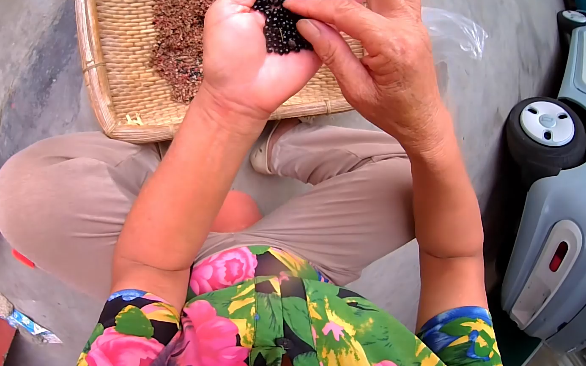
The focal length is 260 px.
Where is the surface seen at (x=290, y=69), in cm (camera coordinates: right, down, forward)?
(0.0, -7.3, 15.9)

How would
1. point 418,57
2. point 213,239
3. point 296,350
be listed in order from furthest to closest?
point 213,239 → point 296,350 → point 418,57

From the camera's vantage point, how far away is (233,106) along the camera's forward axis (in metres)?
0.161

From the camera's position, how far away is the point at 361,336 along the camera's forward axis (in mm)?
200

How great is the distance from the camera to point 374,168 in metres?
0.325

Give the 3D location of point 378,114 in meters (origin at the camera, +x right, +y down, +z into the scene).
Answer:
(0.053, -0.041, 0.150)

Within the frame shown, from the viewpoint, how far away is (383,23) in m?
0.113

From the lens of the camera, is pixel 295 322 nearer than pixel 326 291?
Yes

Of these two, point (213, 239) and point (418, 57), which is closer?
point (418, 57)

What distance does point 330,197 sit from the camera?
1.169 feet

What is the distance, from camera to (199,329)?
0.171m

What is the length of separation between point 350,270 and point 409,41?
33.9 centimetres

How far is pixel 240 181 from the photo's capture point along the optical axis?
2.061 feet

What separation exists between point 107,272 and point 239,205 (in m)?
0.376

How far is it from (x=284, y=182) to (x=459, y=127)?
2.593 ft

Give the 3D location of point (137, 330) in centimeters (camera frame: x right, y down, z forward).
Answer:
(-11.4, 11.4, 14.8)

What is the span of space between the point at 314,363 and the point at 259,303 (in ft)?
0.254

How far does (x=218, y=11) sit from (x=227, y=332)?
22.4 centimetres

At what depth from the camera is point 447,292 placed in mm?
219

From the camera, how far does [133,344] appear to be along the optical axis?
5.31 inches

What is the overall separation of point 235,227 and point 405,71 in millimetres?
459

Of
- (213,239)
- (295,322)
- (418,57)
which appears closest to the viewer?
(418,57)

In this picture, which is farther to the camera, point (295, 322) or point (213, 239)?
point (213, 239)
